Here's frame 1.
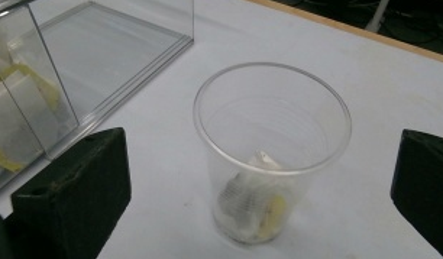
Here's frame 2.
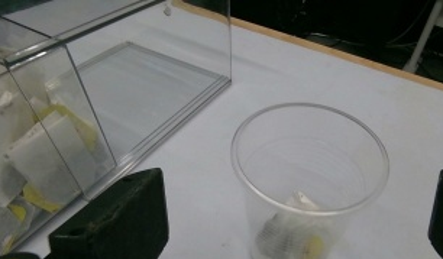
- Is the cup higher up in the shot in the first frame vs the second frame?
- yes
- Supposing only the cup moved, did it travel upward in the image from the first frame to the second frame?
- no
